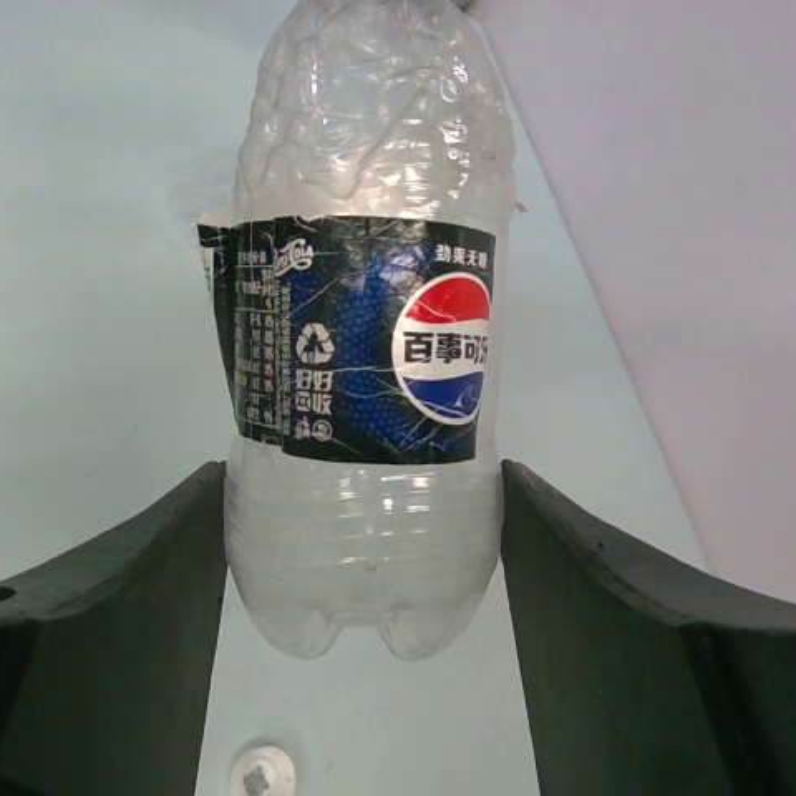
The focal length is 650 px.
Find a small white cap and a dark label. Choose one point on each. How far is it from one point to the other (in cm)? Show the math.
Small white cap: pixel (266, 771), depth ~ 31.0 cm
Dark label: pixel (354, 319), depth ~ 11.2 cm
Difference in the image plane ~ 19.9 cm
Depth difference = 31.0 - 11.2 = 19.8 cm
Distance = sqrt(difference in the image plane**2 + depth difference**2) = sqrt(19.9**2 + 19.8**2) = 28.1 cm
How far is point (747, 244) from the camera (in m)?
0.619
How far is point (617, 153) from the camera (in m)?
0.712
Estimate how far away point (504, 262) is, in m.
0.635
